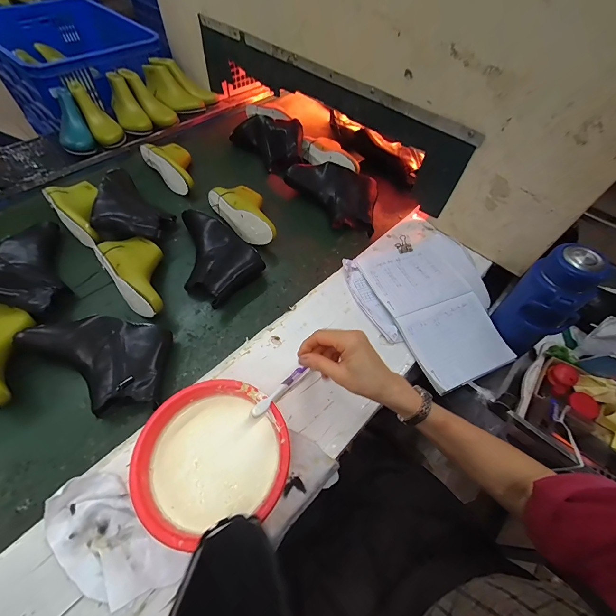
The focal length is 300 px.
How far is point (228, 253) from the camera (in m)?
0.65
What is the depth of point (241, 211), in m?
0.71
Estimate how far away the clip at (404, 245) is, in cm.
68.7
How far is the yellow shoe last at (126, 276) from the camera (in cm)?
62.5
